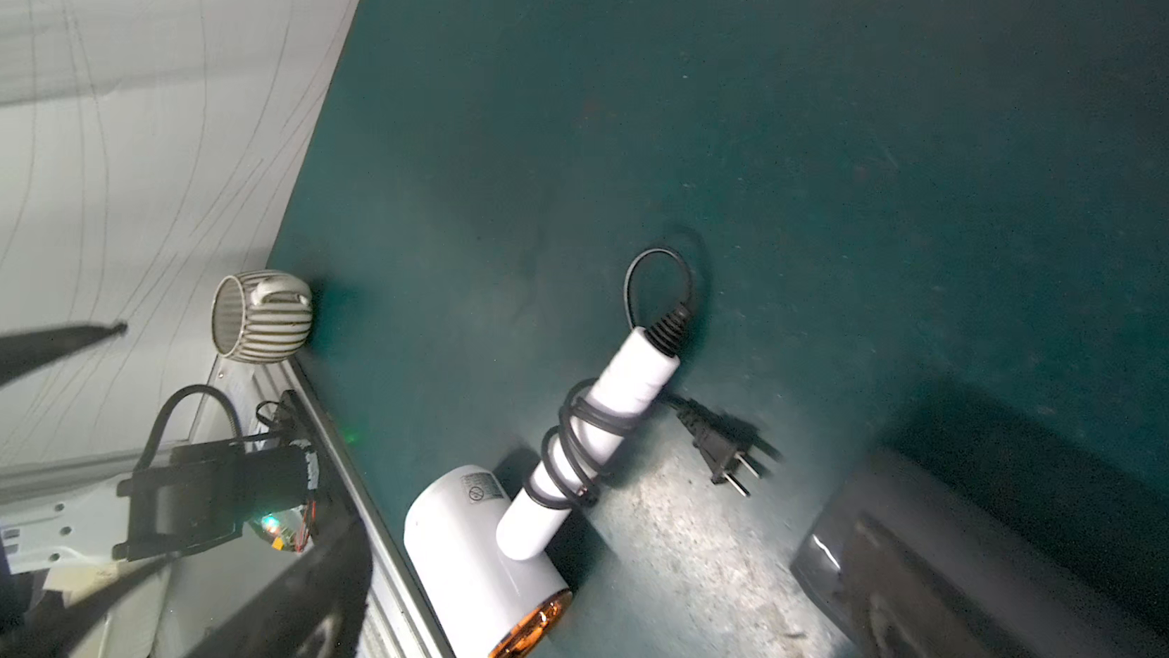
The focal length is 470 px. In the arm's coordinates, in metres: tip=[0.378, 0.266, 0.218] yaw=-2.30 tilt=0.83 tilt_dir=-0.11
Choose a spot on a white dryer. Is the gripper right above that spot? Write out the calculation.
White dryer: at (463, 536)
Spot straight below the gripper: (802, 433)
Error right in the picture ≈ -0.213 m
Error up in the picture ≈ -0.074 m
Picture right, in the arm's axes = (cos(yaw), sin(yaw)) = (cos(-2.30), sin(-2.30)) = (-0.666, -0.746)
Picture up, in the arm's axes = (-sin(yaw), cos(yaw)) = (0.746, -0.666)
Move = error right × picture right + error up × picture up = -0.213 × (-0.666, -0.746) + (-0.074) × (0.746, -0.666) = (0.087, 0.208) m
New position = tip + move = (0.378, 0.266) + (0.087, 0.208) = (0.465, 0.474) m
Length of the move = √(0.087² + 0.208²) = 0.225 m
Lined up (within 0.02 m)? 0.225 ≥ 0.02, so no
